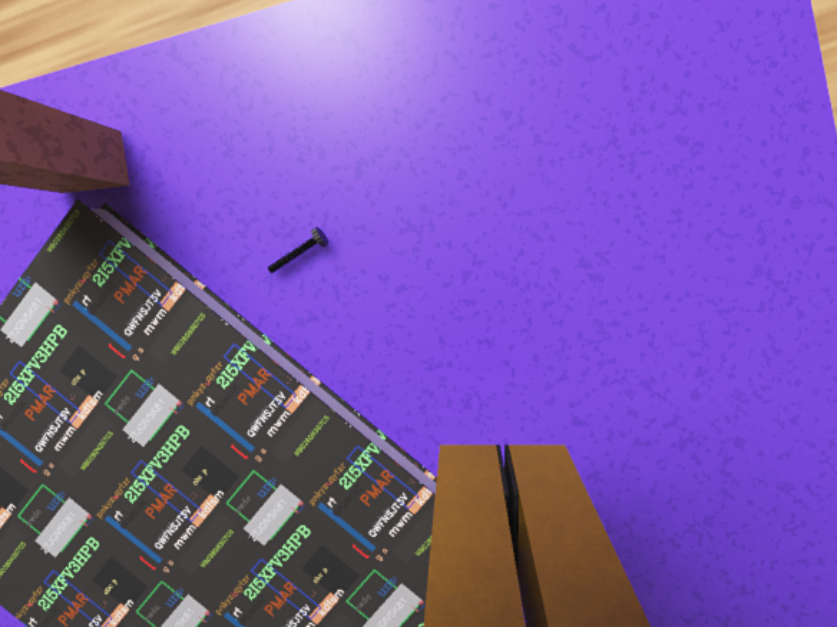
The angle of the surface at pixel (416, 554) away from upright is 90 degrees.
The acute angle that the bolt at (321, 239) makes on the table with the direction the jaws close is 32 degrees.
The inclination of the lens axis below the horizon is 79 degrees.
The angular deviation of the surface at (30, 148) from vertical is 0 degrees.
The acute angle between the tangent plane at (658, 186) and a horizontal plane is 0 degrees.
